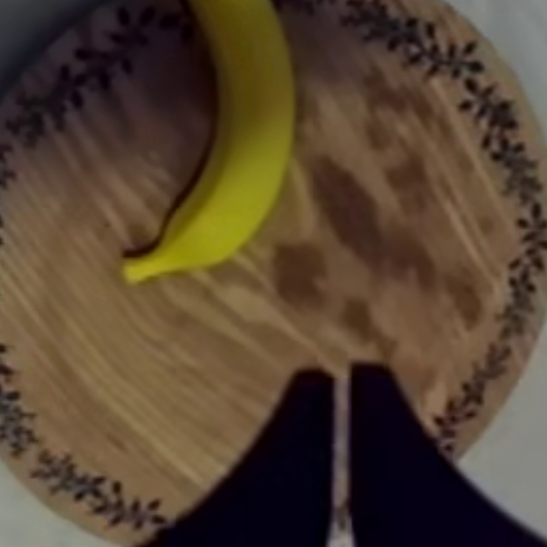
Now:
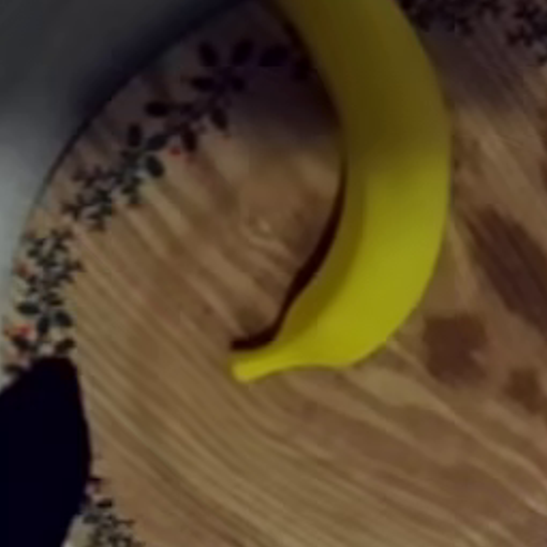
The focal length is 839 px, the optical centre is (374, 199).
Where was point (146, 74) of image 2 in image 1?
[78, 27]
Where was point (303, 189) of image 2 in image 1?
[185, 129]
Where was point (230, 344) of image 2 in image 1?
[122, 253]
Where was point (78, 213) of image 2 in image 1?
[16, 130]
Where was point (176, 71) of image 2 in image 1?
[100, 27]
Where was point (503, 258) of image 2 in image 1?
[337, 199]
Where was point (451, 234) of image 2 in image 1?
[295, 174]
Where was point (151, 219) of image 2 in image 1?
[70, 142]
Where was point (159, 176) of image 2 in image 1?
[80, 107]
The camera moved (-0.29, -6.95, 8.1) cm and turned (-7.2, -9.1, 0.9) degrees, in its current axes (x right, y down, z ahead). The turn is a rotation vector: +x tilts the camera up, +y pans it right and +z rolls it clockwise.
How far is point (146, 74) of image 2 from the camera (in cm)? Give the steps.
In image 1: (78, 27)
Lens distortion: too large to triangulate
Depth ≈ 23.3 cm
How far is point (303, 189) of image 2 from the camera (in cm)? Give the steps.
In image 1: (185, 129)
Lens distortion: small
Without the rotation = (185, 129) rotated by (7.2, 9.1, -0.9) degrees = (317, 26)
Parallax in y = 26 - 189 = -163 px
Pixels from centre = 26 - 199 = -173 px
Depth = (focal length × move down - pixels from centre × move ahead) / parallax = (839 × (-6.95) - (-173) × 8.1) / (-163) = (-5831.05 - (-1401.3)) / (-163) = -4429.75 / (-163) = 27.2 cm
